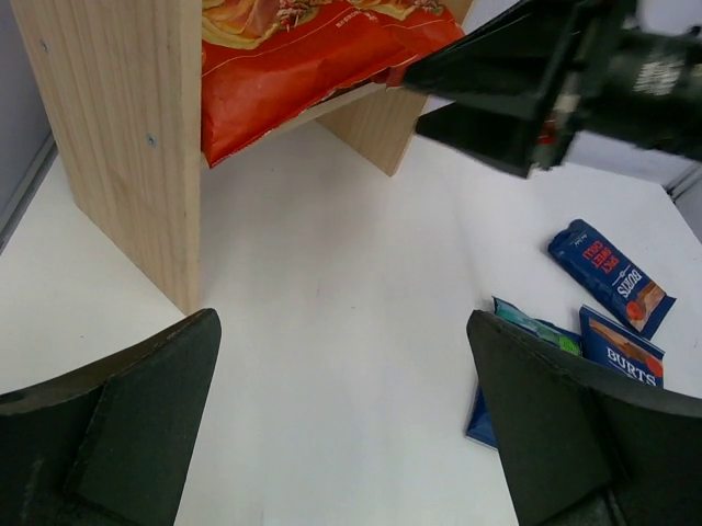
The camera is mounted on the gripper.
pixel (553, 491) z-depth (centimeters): 9.1
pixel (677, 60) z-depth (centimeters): 21.0
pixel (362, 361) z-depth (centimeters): 47.6
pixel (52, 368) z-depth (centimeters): 38.3
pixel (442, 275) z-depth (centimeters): 58.6
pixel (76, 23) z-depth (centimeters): 27.3
